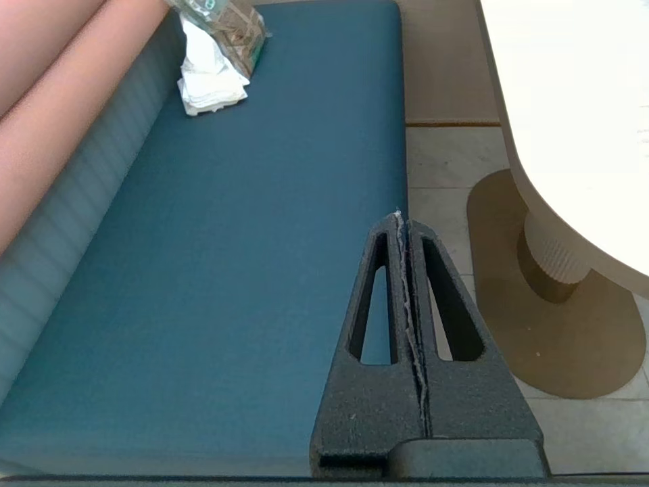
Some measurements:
the spot at column 531, row 370 vs the spot at column 57, row 362, which is further away
spot at column 531, row 370
Estimate how far from the lens the spot at column 78, row 101 is. Use cm. Number only.
67.1
Could you work out the distance between the spot at column 250, row 57 and the spot at column 199, row 215 (cm)? Number only.
45.8
From where the camera stands, is the spot at column 250, row 57 or the spot at column 300, row 172 closer?
spot at column 300, row 172
How far into the scene is the spot at column 199, row 215, counting from the camera (cm)? Number only.
78.0
Find the depth of the spot at column 134, row 136. Use cm. Number only.
90.8
